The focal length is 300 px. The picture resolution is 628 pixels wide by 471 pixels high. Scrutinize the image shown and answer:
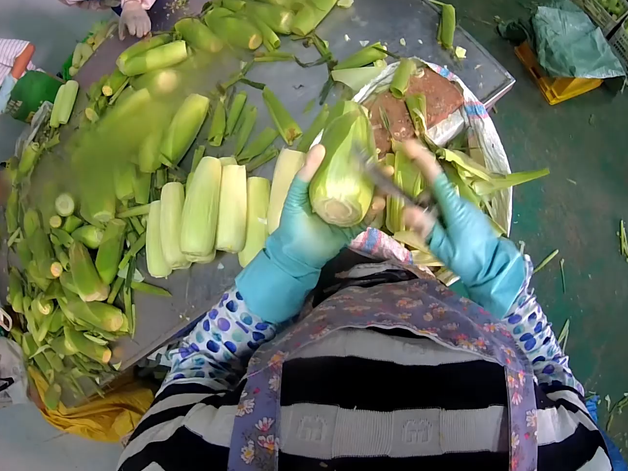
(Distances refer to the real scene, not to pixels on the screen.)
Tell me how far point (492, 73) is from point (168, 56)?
87.6cm

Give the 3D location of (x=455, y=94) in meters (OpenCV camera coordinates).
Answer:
(0.302, -0.295, 0.531)

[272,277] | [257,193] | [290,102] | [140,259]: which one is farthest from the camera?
[140,259]

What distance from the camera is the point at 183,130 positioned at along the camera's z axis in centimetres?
63.7

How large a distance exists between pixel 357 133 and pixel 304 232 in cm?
13.4

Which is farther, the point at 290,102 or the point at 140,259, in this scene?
the point at 140,259

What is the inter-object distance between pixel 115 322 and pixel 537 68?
7.985 feet

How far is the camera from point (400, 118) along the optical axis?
54.9 cm

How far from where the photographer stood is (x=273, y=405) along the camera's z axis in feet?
0.574

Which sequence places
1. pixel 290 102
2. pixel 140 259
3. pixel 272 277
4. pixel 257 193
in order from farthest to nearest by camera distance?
pixel 140 259 → pixel 290 102 → pixel 257 193 → pixel 272 277

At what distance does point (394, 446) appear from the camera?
14.3cm

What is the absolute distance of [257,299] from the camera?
35.2cm

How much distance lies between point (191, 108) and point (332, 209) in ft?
1.692

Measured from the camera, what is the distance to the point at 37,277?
0.761 metres

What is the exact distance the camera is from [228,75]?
27.15 inches

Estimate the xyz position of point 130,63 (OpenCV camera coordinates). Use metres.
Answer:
(-0.530, -0.490, 0.636)

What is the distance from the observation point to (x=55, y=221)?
2.326ft

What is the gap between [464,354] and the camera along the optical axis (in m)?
0.184

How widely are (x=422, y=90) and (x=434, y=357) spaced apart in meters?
0.539

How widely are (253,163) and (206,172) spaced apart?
14.2 cm

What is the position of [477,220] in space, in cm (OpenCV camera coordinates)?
(18.5, -1.5, 30.1)

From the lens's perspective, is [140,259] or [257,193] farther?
[140,259]
